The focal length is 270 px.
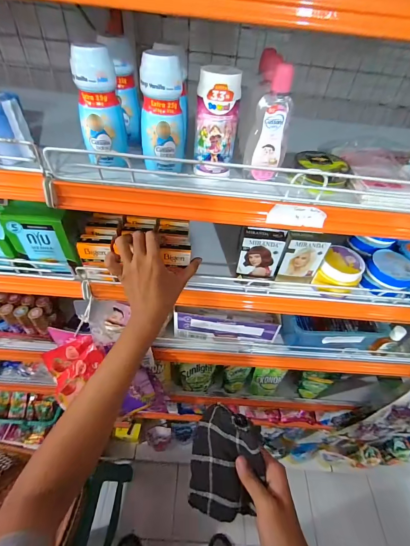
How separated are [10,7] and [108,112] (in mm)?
404

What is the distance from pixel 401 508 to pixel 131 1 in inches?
70.67

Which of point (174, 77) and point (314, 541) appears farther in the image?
point (314, 541)

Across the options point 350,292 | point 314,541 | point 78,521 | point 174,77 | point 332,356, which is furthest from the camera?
point 314,541

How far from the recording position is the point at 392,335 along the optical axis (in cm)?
58.4

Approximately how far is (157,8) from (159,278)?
12.05 inches

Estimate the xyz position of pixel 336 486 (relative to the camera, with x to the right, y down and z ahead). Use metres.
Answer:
(0.570, 0.928, 1.193)

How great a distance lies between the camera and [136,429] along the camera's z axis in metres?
1.189

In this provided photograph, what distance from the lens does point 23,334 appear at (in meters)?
0.699

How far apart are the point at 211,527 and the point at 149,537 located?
0.257 m

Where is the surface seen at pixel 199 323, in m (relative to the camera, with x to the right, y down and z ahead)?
(-0.011, 0.106, 0.580)

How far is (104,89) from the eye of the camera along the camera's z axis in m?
0.301

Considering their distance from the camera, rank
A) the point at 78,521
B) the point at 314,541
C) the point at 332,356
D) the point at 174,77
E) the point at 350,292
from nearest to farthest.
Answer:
the point at 174,77, the point at 350,292, the point at 332,356, the point at 78,521, the point at 314,541

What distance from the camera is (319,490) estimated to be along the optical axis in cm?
118.6

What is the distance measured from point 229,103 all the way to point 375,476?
1.603m

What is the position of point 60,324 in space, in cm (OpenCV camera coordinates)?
(-37.9, 13.4, 71.9)

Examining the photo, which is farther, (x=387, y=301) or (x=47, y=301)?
(x=47, y=301)

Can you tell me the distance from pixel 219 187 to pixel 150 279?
0.163 metres

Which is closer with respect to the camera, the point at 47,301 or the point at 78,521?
the point at 47,301

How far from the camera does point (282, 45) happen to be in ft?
1.683

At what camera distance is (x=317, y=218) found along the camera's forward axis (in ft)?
1.175

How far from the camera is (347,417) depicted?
816 millimetres

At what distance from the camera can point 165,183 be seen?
376 millimetres
